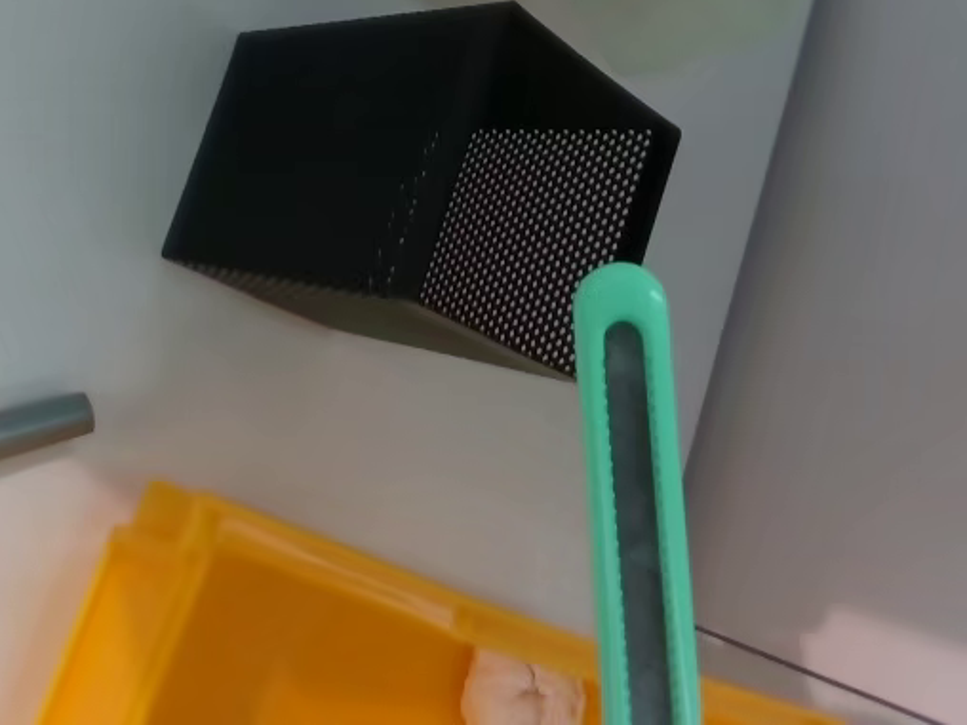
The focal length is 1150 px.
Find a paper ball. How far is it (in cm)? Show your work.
Pixel: (520, 693)
Opposite edges: (463, 686), (583, 686)
Apparent span = 583 - 463 = 120 px
Actual span: about 4.1 cm
Depth = focal length * actual span / apparent span = 1150 * 4.1 / 120 = 39.3 cm
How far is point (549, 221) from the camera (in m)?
0.32
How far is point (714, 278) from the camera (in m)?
0.50
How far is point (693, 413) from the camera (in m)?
0.50
